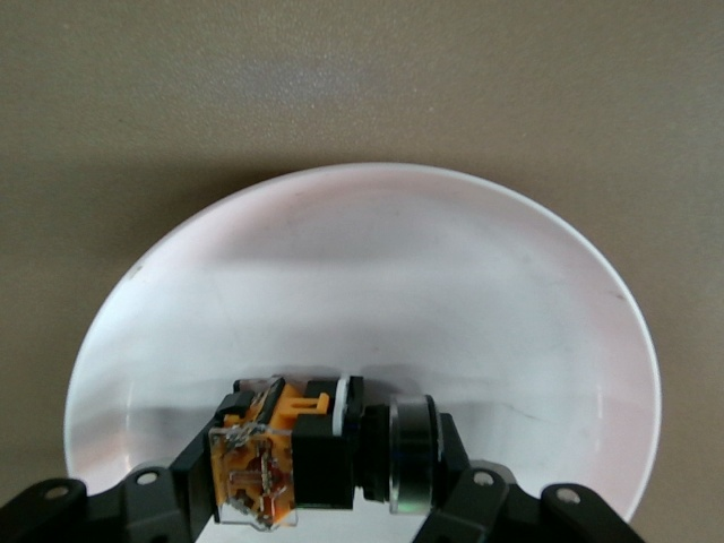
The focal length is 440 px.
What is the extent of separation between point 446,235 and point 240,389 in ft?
0.273

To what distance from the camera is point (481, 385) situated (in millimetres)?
149

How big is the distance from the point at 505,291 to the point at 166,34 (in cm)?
12.3

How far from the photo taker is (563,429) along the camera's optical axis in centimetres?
15.1

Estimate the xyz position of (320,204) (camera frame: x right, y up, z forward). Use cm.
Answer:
(-1.3, 2.0, 12.9)

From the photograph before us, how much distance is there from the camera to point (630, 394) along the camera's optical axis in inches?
5.38

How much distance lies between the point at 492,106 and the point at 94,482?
0.568 feet

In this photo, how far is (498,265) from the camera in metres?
0.134

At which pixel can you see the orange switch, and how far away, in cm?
[284, 448], 11.9 cm

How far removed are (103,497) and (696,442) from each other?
0.200 metres

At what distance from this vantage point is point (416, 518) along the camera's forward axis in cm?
16.4

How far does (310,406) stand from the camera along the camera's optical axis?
0.129m

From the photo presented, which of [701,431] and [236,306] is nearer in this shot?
[236,306]

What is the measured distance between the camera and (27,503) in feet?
0.327

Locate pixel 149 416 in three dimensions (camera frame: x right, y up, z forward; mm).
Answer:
(-72, -48, 145)

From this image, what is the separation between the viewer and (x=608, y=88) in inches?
5.11

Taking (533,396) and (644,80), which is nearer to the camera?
(644,80)

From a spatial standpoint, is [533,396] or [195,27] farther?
[533,396]
